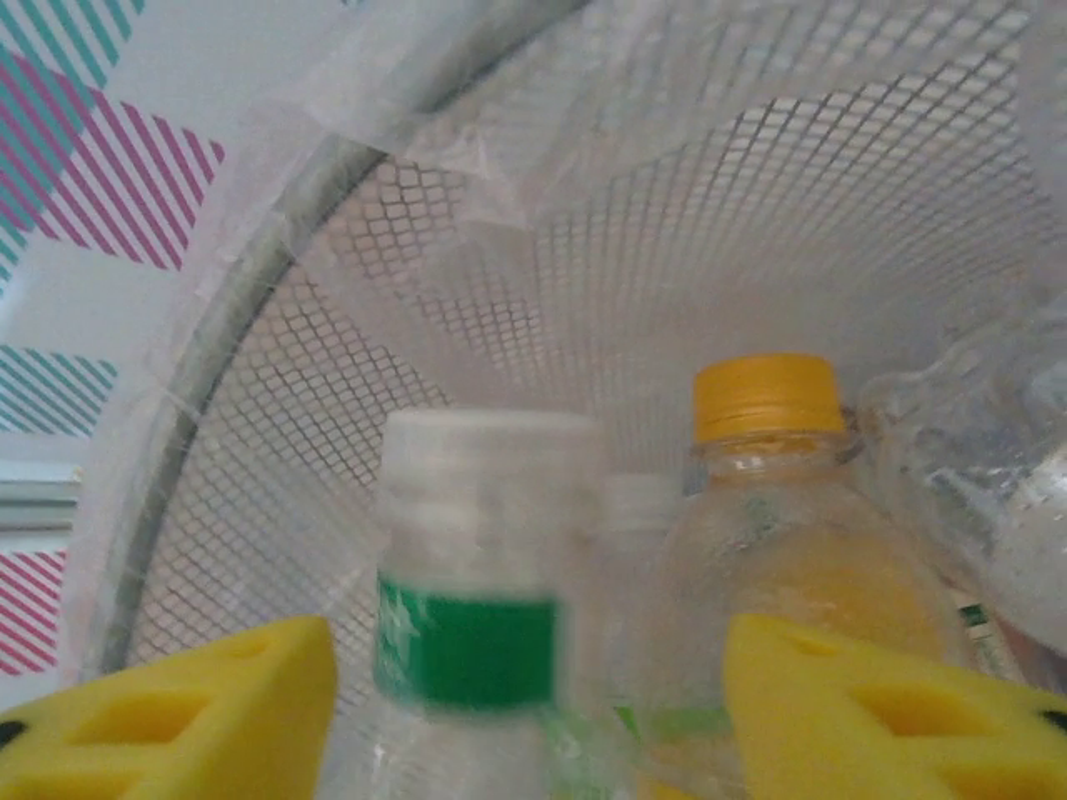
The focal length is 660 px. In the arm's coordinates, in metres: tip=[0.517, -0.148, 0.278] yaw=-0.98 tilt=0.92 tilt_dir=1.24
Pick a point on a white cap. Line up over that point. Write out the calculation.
White cap: pixel (642, 500)
Spot straight below the gripper: (682, 621)
Gap right in the image ≈ -0.036 m
Gap up in the image ≈ 0.029 m
Image right, in the arm's axes = (cos(yaw), sin(yaw)) = (cos(-0.98), sin(-0.98)) = (0.557, -0.830)
Image up, in the arm's axes = (-sin(yaw), cos(yaw)) = (0.830, 0.557)
Move = gap right * image right + gap up * image up = -0.036 * (0.557, -0.830) + 0.029 * (0.830, 0.557) = (0.004, 0.046) m
Target = tip + move = (0.517, -0.148) + (0.004, 0.046) = (0.521, -0.102) m
Length of the move = sqrt(0.004^2 + 0.046^2) = 0.046 m
Lined up before the move (within 0.02 m)? 0.046 >= 0.02, so no
